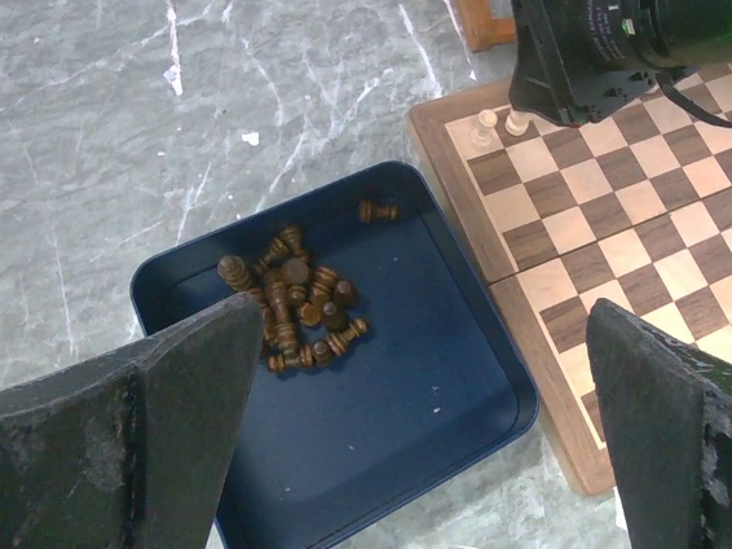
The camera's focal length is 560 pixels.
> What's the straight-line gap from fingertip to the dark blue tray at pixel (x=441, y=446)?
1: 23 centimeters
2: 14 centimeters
1
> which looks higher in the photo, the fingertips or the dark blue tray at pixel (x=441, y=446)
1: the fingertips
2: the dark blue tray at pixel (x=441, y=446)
1
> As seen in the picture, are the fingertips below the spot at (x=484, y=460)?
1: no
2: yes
1
